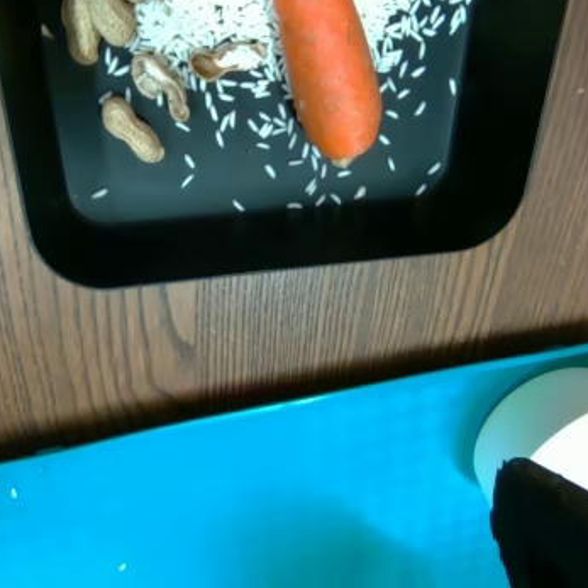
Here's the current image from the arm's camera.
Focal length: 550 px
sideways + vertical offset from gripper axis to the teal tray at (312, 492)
46 mm to the right / 179 mm down
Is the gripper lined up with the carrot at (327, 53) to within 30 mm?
no
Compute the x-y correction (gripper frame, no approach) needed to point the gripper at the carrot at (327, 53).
32 mm to the right / 61 mm up
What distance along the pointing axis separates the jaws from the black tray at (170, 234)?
144 mm
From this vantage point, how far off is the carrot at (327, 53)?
187 mm
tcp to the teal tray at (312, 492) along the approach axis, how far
166 mm
